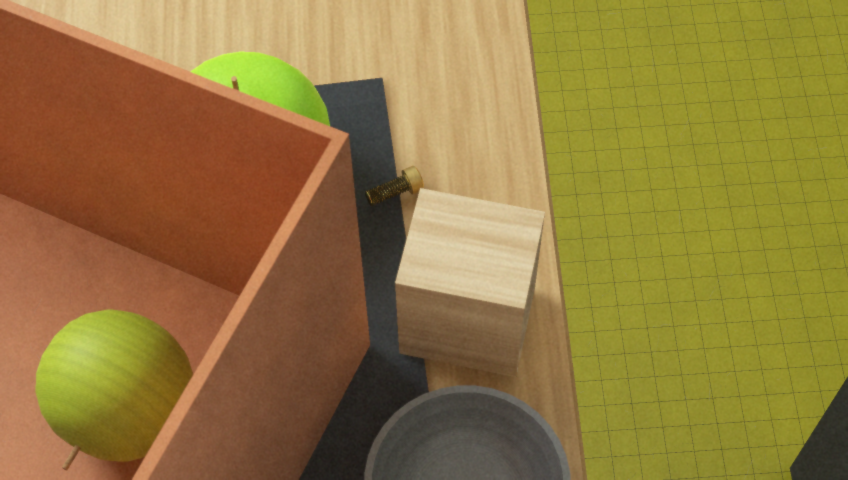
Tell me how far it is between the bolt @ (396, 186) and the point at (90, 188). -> Approximately 137 millimetres.
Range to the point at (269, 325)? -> Approximately 478 millimetres.
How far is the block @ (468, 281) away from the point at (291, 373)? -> Approximately 84 millimetres.
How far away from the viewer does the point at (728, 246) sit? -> Approximately 1646 millimetres.
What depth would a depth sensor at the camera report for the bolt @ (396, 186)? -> Approximately 656 millimetres.
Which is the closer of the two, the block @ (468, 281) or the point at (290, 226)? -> The point at (290, 226).
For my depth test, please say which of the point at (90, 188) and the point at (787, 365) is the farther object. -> The point at (787, 365).
